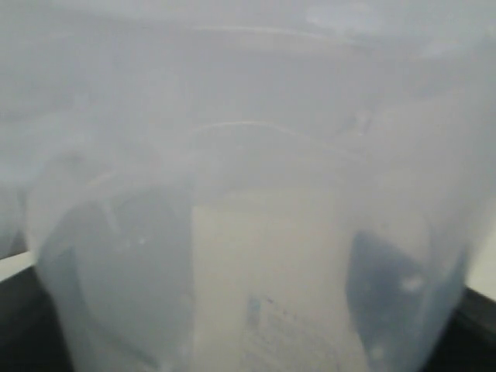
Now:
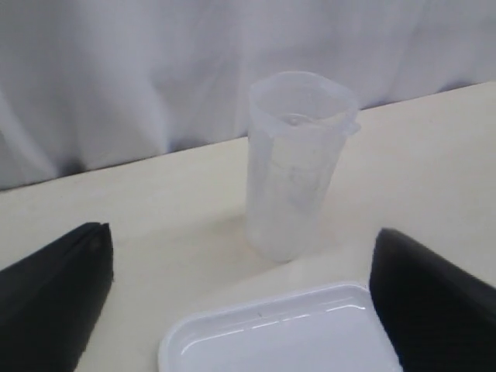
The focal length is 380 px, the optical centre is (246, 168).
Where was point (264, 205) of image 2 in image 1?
out of view
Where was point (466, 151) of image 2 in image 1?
out of view
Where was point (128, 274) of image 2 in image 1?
out of view
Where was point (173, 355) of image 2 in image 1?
out of view
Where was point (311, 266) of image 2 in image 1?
out of view
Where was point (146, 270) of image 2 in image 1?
out of view
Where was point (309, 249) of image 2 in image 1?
out of view
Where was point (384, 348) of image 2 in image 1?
out of view
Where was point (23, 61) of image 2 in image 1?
out of view
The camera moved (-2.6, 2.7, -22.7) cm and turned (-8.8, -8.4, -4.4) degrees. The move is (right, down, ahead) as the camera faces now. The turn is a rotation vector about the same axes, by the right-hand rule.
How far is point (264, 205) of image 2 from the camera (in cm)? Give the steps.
In image 1: out of view, so can't triangulate
Estimated depth ≈ 32.5 cm
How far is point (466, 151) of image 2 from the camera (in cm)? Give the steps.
In image 1: out of view, so can't triangulate
Estimated depth ≈ 52.2 cm
